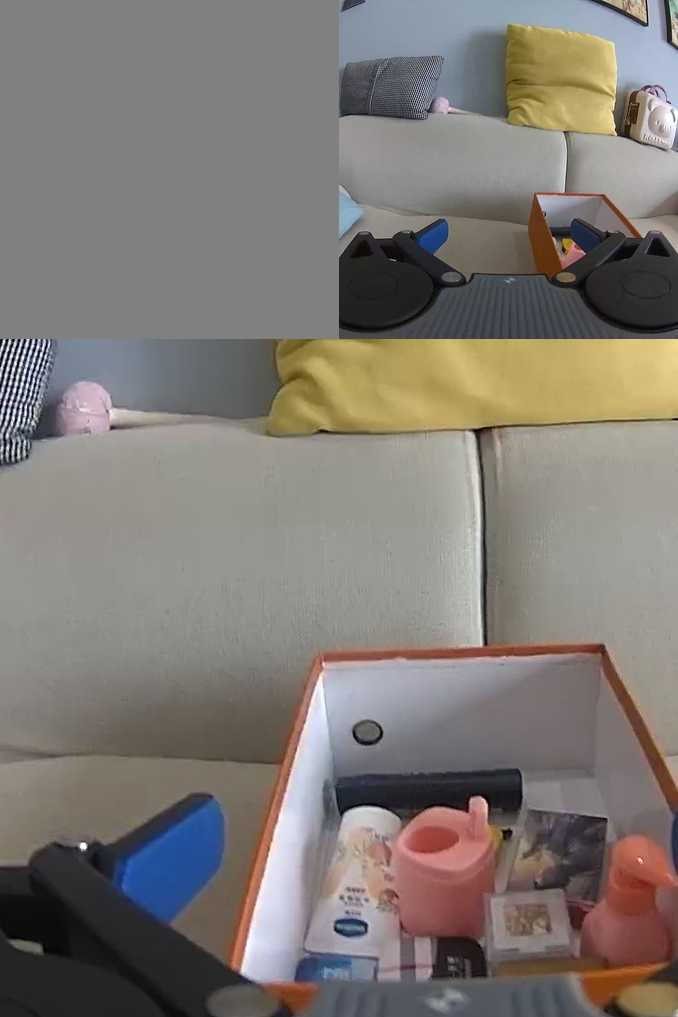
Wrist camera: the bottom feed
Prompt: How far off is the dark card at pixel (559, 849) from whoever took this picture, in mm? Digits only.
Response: 429

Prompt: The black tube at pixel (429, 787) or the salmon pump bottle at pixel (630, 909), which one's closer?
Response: salmon pump bottle

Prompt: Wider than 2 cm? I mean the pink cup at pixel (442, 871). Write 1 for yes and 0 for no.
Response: 1

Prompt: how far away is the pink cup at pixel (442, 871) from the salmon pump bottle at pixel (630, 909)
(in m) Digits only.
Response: 0.10

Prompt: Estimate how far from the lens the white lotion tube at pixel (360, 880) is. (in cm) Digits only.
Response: 43

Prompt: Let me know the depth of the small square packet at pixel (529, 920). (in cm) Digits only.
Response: 35

